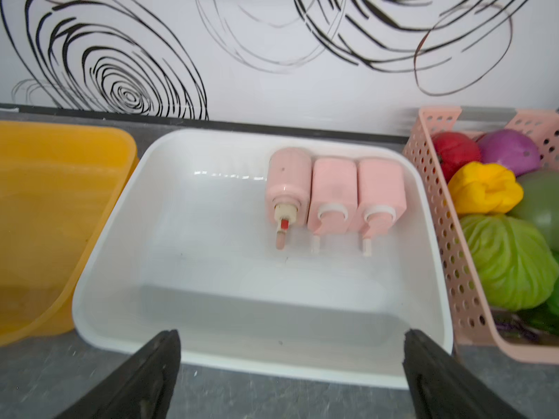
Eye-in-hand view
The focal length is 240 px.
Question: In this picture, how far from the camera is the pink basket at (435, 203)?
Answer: Roughly 28.1cm.

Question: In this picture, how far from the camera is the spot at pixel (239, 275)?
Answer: Roughly 30.1cm.

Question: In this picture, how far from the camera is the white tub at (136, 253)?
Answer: Roughly 29.3cm.

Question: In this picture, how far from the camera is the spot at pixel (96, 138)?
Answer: Roughly 33.7cm.

